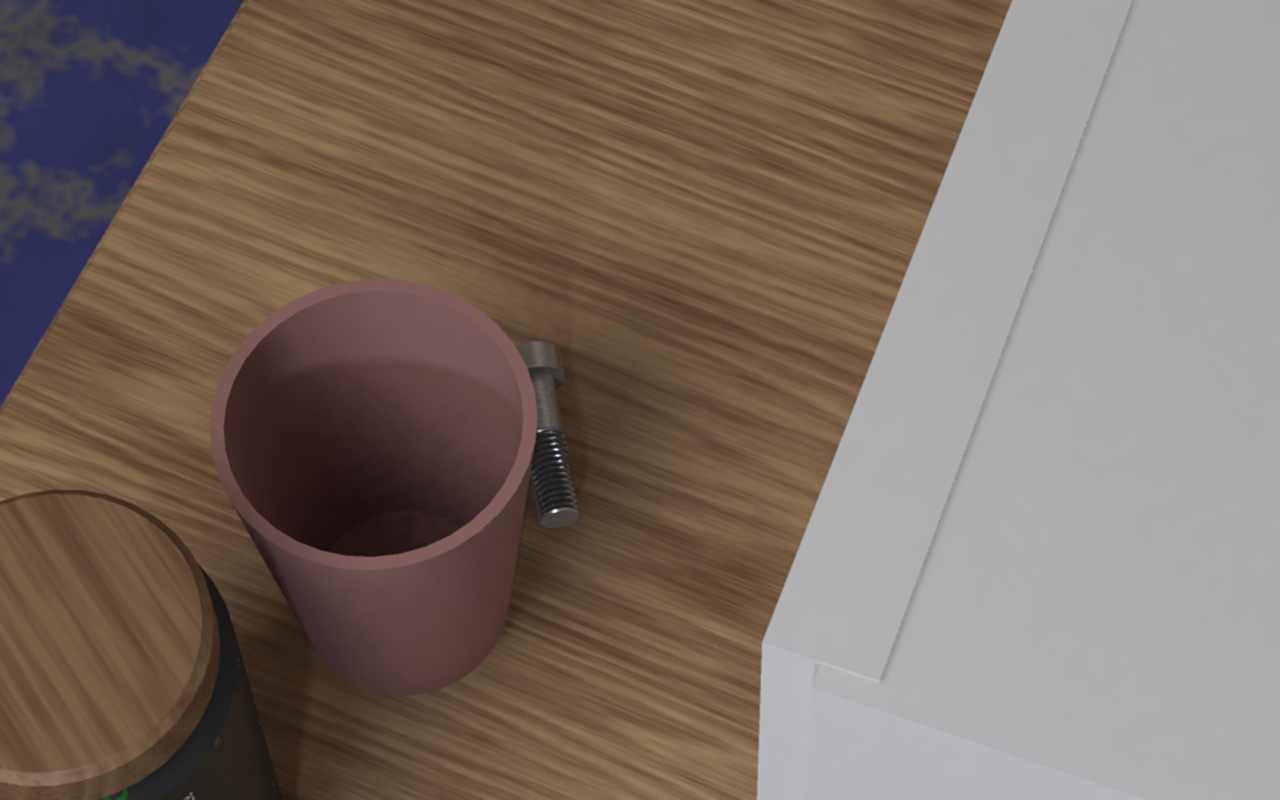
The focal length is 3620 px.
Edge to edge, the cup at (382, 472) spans 3 in.
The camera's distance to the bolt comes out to 34 in.
